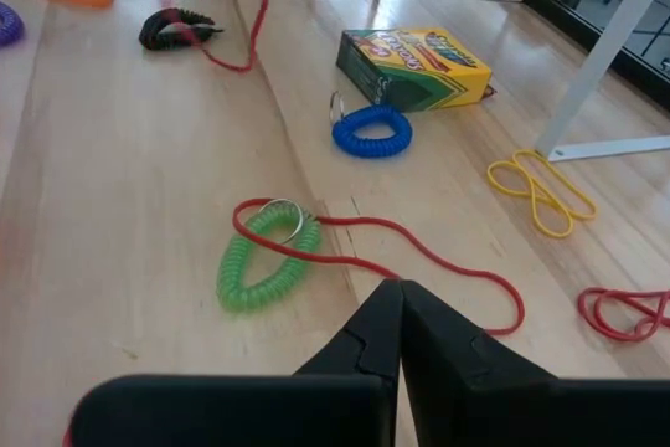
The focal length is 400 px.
Along its longest axis, how long is the green-and-yellow crayon box?
=> 11.3 cm
distance camera the green coil at 241,298
=> 16.8 cm
